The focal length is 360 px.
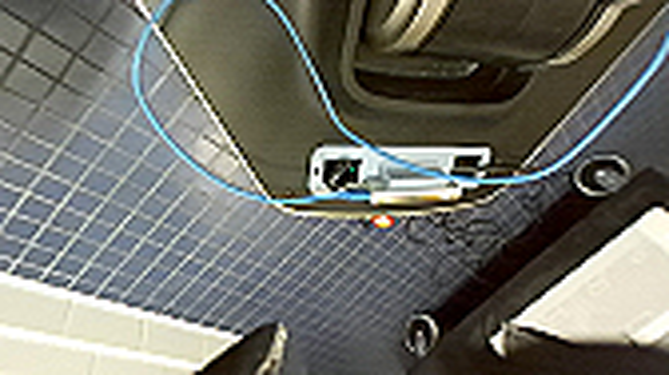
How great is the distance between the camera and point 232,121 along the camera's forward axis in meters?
0.31

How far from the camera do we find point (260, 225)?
30.90 inches

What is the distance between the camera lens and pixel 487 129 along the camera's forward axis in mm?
408

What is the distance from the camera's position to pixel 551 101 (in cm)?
41.8

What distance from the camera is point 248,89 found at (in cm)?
30.1

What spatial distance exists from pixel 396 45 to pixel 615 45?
0.32 metres

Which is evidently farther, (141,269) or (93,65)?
(141,269)

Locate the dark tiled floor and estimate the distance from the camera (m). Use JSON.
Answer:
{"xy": [121, 201], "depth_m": 0.651}

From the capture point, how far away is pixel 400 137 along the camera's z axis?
373 mm

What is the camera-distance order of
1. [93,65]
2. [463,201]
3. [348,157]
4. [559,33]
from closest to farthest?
[559,33]
[348,157]
[463,201]
[93,65]

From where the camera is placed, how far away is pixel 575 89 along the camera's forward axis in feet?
1.38

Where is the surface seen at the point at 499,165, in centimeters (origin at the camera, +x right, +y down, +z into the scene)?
(21.2, -3.9, 44.2)

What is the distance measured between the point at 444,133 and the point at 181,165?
1.564ft

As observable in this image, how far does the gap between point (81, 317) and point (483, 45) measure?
82.5cm

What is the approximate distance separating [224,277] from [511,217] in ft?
2.75

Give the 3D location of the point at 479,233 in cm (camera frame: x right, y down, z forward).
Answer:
(45.0, 10.8, 106.3)

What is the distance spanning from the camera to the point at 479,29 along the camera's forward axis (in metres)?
0.25
